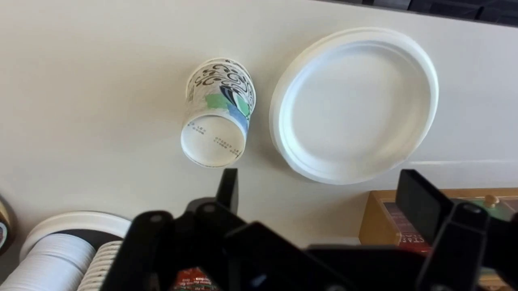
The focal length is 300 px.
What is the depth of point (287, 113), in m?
0.403
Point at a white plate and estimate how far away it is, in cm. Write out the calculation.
Location: (356, 105)
Endpoints: (276, 147), (432, 62)
Apparent size = sqrt((432 - 276)**2 + (147 - 62)**2) = 178 px
Physical size ~ 22.5 cm
Depth = focal length * physical size / apparent size = 300 * 22.5 / 178 = 37.9 cm
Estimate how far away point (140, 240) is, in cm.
9.6
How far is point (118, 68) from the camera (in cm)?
36.3
